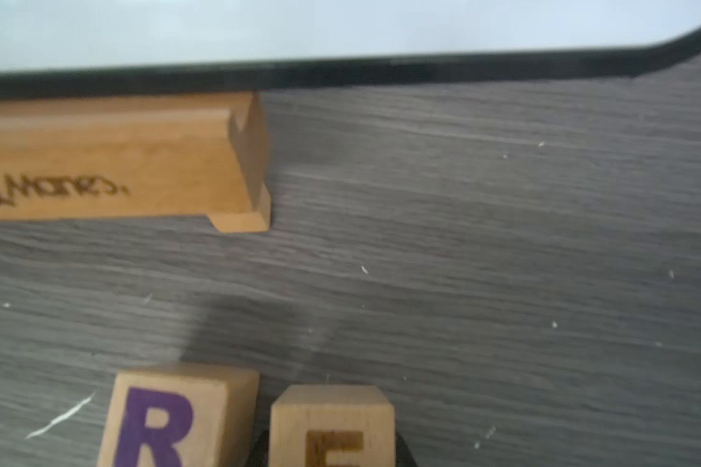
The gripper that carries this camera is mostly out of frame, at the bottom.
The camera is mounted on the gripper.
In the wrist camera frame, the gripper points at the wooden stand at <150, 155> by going up.
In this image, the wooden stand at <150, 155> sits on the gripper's left.
